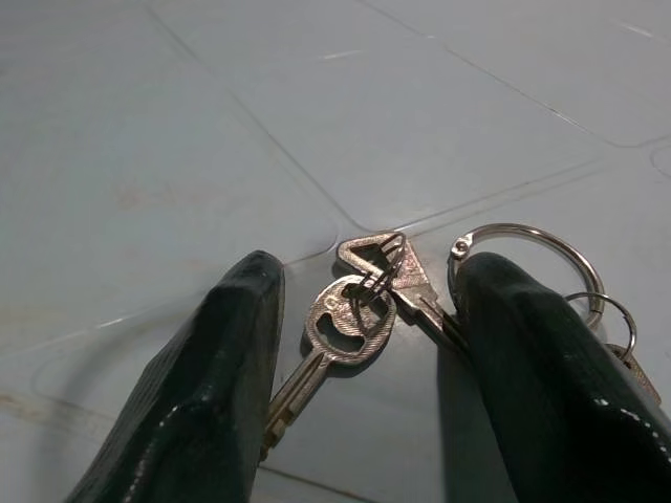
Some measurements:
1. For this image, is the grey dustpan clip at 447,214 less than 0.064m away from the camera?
I can't spot any grey dustpan clip.
2. How far does the spot at 93,102 lie from the point of view of this shot?
approx. 0.18m
3. which one is more distant the spot at 36,206 or the keys at 367,299
the spot at 36,206
